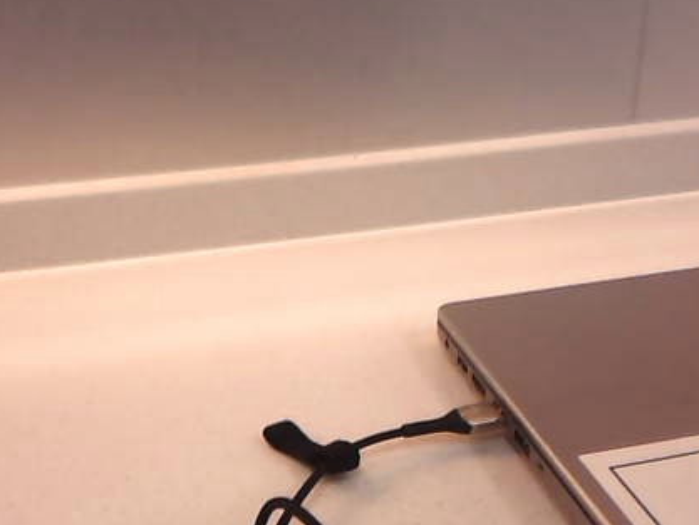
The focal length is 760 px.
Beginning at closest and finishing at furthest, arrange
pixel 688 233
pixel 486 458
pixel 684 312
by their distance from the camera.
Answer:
pixel 486 458
pixel 684 312
pixel 688 233

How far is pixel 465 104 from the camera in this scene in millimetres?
536

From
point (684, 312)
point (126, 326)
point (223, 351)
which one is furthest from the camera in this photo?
point (126, 326)

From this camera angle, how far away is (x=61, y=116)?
0.479 meters

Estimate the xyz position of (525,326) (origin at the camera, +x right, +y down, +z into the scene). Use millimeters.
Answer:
(82, 30, 355)

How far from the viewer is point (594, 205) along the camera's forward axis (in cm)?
57.0

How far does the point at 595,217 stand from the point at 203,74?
0.941 feet

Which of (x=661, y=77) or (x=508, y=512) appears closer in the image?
(x=508, y=512)

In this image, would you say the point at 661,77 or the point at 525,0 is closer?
the point at 525,0

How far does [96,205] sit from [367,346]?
0.216 metres

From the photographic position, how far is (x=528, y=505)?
274 mm

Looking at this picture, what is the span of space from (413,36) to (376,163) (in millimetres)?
84

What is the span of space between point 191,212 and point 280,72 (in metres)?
0.107

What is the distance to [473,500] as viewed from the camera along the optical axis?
10.91 inches

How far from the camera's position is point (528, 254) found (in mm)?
491

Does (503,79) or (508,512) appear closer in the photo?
(508,512)

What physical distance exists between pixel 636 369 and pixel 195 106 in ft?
1.038

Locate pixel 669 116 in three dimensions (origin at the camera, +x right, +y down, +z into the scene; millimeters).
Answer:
(234, -106, 576)

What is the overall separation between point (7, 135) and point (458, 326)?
0.309 metres

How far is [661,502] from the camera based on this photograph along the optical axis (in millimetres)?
242

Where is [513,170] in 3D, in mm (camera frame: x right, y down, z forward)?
(116, -65, 546)

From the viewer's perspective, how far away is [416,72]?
20.46 inches

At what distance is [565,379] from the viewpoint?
1.023 ft
